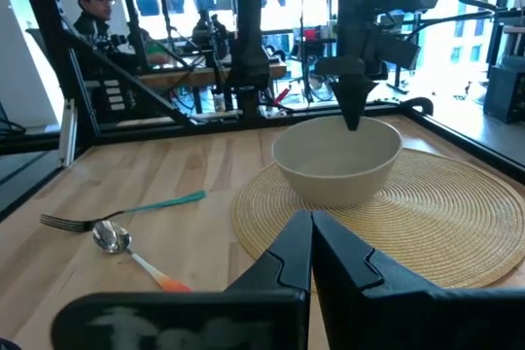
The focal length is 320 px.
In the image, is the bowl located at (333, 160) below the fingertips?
No.
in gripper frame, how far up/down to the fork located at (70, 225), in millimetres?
The TCP, moving up or down in the gripper's frame to center on the fork located at (70, 225), needs to go 154 millimetres down.
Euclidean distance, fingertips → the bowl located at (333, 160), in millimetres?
The straight-line distance between the gripper tips and the bowl located at (333, 160) is 400 millimetres.
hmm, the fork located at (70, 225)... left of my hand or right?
Relative to the end effector, the fork located at (70, 225) falls on the left.
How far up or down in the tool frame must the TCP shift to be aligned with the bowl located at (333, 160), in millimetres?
In the end effector's frame, the vertical correction needed to align with the bowl located at (333, 160) is 101 millimetres down.
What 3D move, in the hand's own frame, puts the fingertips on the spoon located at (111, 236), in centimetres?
In the gripper's own frame, the offset from the fingertips to the spoon located at (111, 236) is 21.6 centimetres to the left, 14.0 centimetres down and 21.9 centimetres forward.
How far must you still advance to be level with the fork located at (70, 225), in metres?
The approach depth from the fingertips to the fork located at (70, 225) is about 0.269 metres.
